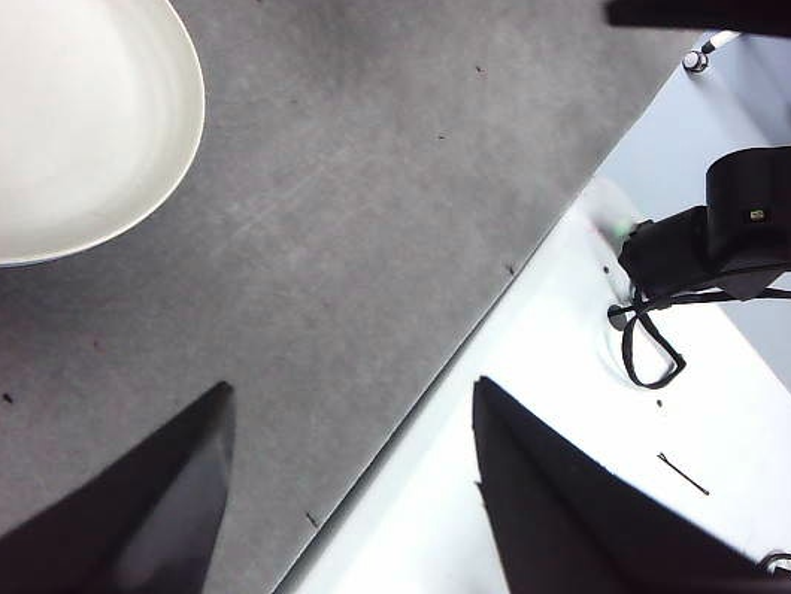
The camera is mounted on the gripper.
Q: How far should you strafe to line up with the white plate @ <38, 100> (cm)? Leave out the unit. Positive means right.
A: -15.6
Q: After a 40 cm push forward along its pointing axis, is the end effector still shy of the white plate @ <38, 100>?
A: No
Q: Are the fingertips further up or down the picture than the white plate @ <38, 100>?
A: Down
